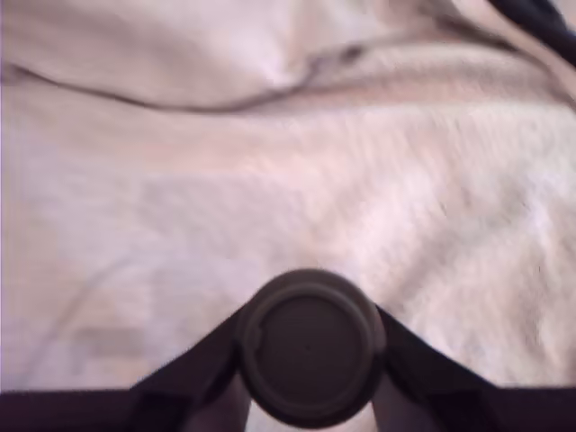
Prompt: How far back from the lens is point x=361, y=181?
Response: Approximately 9.4 in

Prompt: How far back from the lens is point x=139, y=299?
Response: Approximately 7.5 in

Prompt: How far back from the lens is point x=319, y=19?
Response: Approximately 9.6 in

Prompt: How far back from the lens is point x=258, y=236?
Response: Approximately 8.4 in

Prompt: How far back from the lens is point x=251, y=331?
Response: Approximately 3.4 in

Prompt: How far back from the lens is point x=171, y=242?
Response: Approximately 8.0 in

